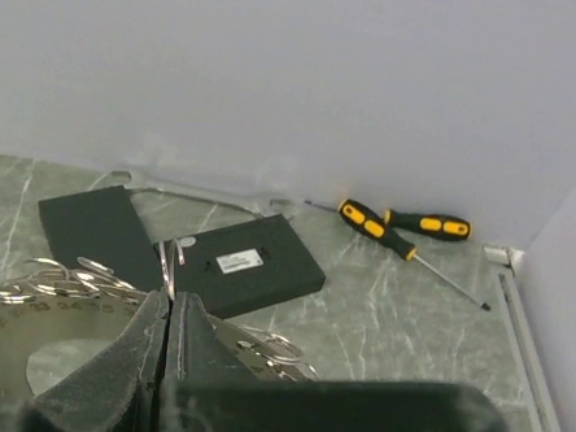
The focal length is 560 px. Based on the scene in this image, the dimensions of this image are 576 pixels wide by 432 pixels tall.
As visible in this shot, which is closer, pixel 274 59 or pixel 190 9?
pixel 190 9

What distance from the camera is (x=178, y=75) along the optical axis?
60.7cm

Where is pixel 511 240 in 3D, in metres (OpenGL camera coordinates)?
(0.273, -0.031, -0.751)

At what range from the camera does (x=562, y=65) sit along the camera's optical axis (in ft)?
1.939

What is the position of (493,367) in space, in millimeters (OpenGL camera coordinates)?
(205, -155, -605)

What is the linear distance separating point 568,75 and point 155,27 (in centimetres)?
41.2

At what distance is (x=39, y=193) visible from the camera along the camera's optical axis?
633 mm

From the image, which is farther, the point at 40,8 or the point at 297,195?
the point at 297,195

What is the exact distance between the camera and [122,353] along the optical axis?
0.309 feet

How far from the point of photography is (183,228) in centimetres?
64.4

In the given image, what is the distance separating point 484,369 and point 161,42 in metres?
0.471

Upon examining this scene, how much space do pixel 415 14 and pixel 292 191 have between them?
24.7cm

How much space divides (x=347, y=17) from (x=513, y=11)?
0.486ft

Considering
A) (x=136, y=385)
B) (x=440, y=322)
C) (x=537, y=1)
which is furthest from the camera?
(x=440, y=322)

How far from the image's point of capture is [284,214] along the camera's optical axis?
69.5cm

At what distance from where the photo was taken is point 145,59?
594 millimetres

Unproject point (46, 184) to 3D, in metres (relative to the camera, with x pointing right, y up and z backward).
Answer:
(-0.293, 0.038, -0.647)

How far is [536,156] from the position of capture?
664mm

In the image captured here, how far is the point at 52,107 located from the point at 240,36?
0.789 feet

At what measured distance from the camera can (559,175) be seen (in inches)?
26.77

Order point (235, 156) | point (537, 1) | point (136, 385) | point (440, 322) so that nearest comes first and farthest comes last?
point (136, 385), point (537, 1), point (440, 322), point (235, 156)

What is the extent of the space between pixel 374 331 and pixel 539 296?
228mm
